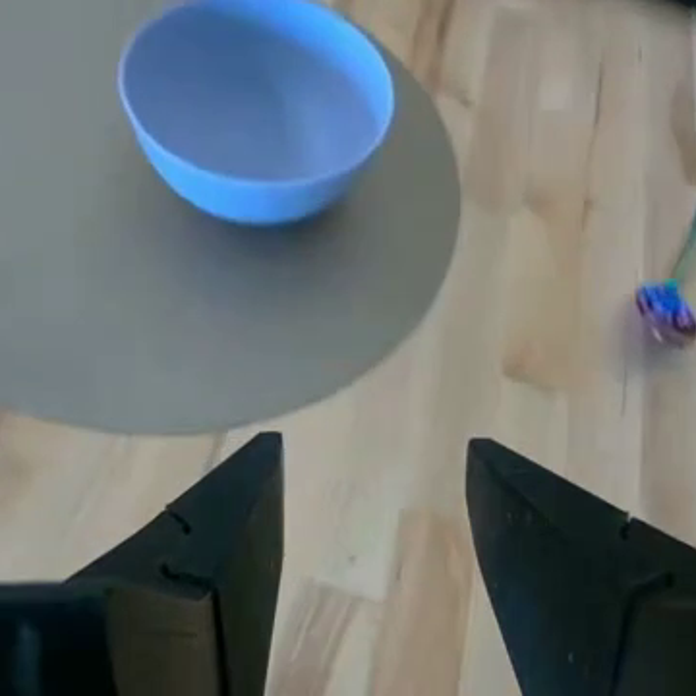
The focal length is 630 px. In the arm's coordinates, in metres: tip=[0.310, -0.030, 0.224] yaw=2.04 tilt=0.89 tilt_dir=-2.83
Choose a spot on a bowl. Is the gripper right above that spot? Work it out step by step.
Bowl: pixel (254, 78)
Spot straight below the gripper: (261, 621)
Offset right in the image ≈ -0.026 m
Offset up in the image ≈ 0.322 m
Image right, in the arm's axes = (cos(yaw), sin(yaw)) = (cos(2.04), sin(2.04)) = (-0.452, 0.892)
Image up, in the arm's axes = (-sin(yaw), cos(yaw)) = (-0.892, -0.452)
Move = offset right · image right + offset up · image up = -0.026 · (-0.452, 0.892) + 0.322 · (-0.892, -0.452) = (-0.275, -0.169) m
Goal = tip + move = (0.310, -0.030) + (-0.275, -0.169) = (0.035, -0.199) m
Distance to move = √((-0.275)² + (-0.169)²) = 0.323 m
Lined up (within 0.02 m)? 0.323 ≥ 0.02, so no
